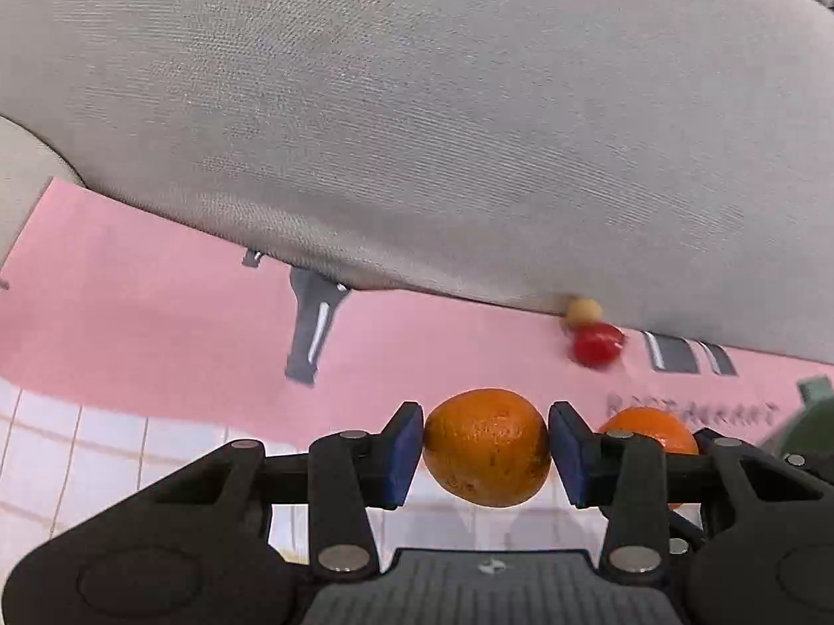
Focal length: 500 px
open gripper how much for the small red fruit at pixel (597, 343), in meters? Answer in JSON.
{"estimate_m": 0.036}
